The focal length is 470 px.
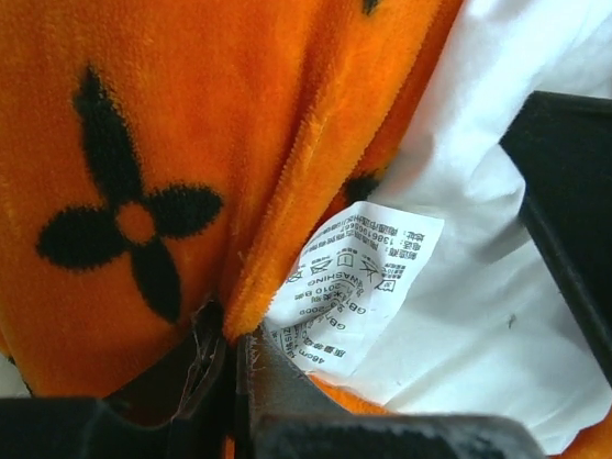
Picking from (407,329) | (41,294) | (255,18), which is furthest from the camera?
(407,329)

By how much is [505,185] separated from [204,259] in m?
0.082

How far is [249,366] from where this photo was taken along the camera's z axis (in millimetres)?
92

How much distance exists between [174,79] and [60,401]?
91 mm

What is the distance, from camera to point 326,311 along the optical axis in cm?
14.3

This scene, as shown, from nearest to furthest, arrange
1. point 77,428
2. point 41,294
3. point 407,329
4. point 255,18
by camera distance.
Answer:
point 77,428, point 255,18, point 41,294, point 407,329

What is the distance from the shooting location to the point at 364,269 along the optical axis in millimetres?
136

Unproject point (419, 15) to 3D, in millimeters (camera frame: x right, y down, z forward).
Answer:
(25, -48, 110)

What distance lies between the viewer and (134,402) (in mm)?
72

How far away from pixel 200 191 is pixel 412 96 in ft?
0.202

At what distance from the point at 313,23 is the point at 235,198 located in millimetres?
45

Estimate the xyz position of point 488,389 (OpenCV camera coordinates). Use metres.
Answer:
(0.060, 0.053, 0.162)

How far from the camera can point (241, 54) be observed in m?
0.108

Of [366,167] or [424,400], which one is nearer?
[366,167]

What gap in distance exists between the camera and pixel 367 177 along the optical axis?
13.2 cm

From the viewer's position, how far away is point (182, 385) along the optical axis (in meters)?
0.081

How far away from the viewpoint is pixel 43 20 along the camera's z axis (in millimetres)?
103

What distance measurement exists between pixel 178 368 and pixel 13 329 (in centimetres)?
7.4

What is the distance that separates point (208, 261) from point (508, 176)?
0.083m

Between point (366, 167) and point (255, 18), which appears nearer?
point (255, 18)

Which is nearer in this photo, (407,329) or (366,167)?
(366,167)

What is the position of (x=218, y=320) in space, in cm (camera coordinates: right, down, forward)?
(-2.3, 2.4, 12.3)

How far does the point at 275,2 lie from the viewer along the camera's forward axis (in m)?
0.104
